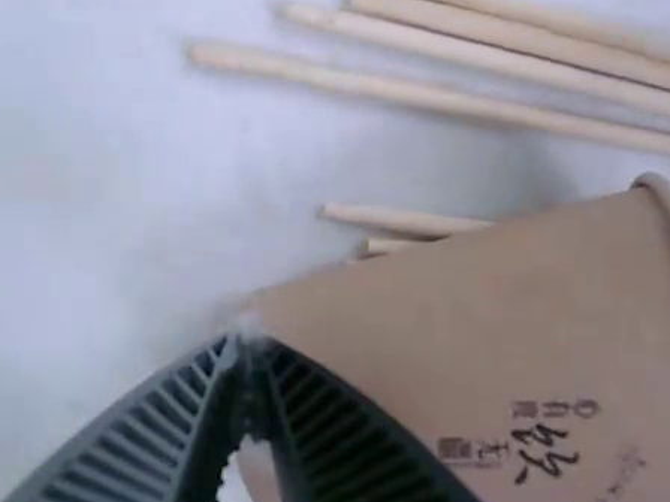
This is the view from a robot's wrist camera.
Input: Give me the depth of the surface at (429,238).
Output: Close to 17.7 cm.
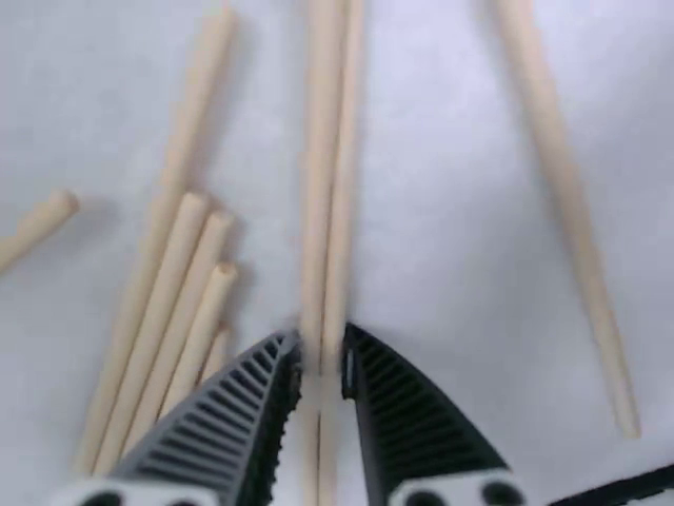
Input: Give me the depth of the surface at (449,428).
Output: Close to 9.2 cm.
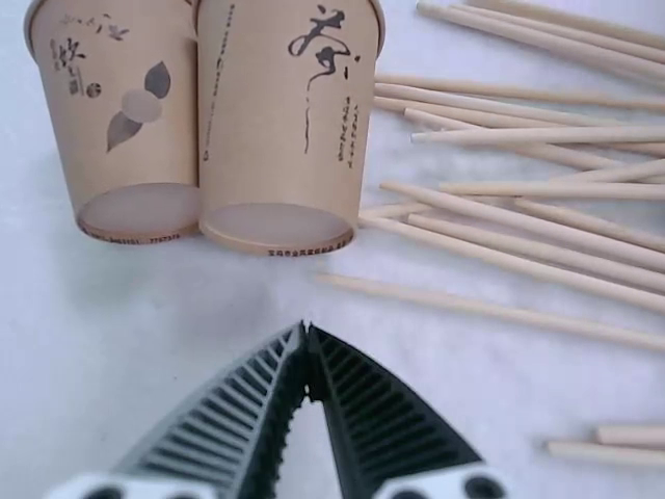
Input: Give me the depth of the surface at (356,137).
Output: Close to 15.8 cm.
